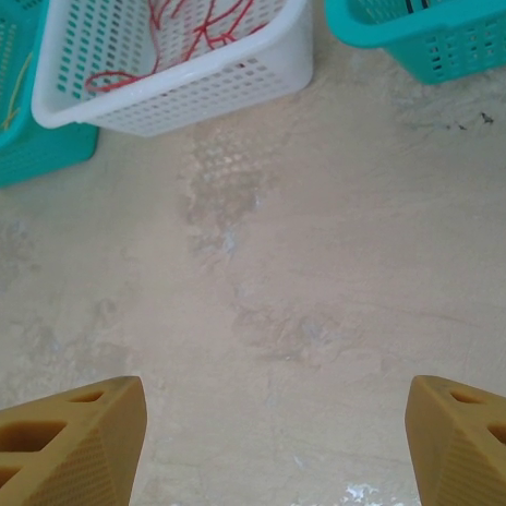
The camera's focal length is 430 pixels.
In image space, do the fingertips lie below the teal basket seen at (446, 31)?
Yep.
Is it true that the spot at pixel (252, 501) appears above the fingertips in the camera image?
Nope.
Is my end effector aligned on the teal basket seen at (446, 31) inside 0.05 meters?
Nope.
